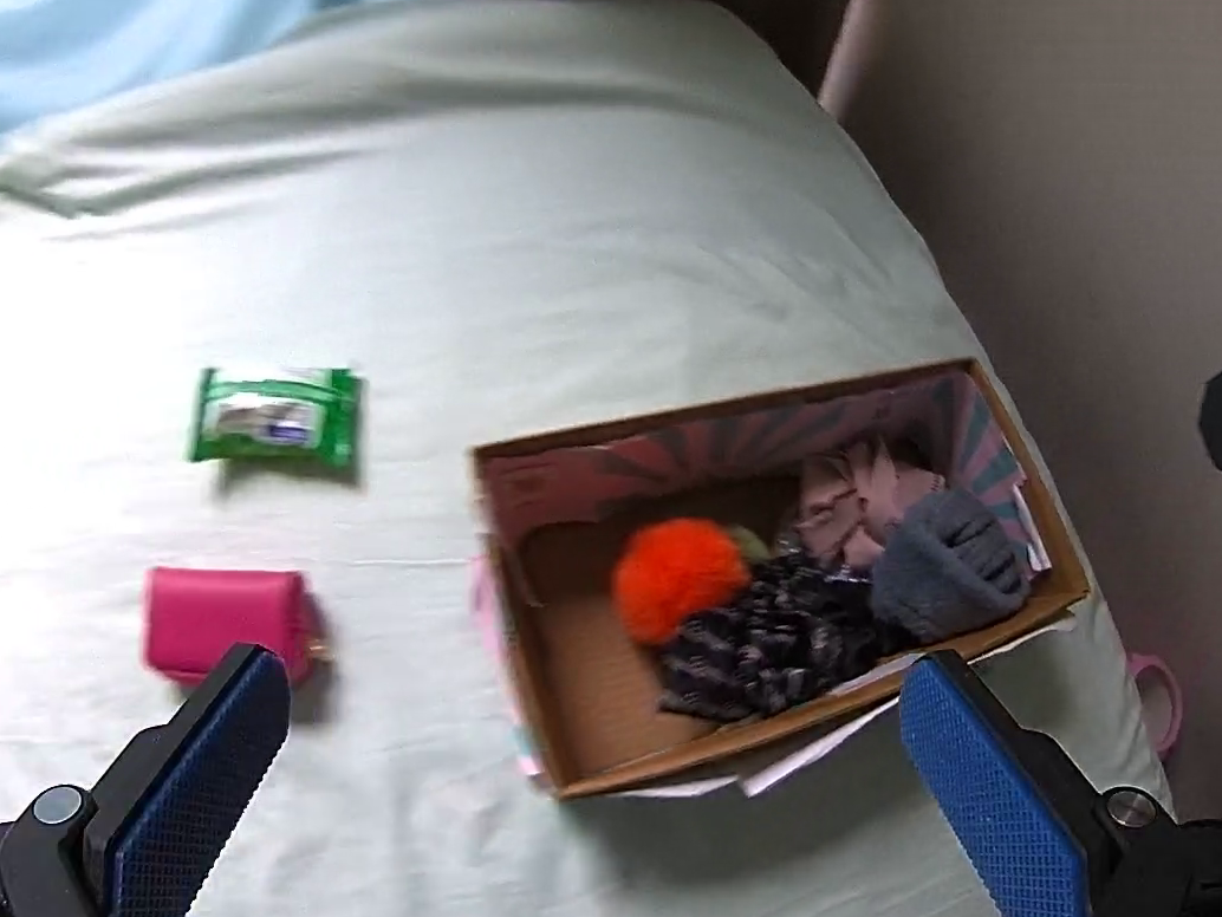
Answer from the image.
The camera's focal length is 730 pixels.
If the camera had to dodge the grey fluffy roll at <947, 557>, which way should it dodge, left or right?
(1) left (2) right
(1)
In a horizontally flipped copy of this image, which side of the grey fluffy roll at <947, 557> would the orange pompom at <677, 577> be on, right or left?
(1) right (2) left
(1)
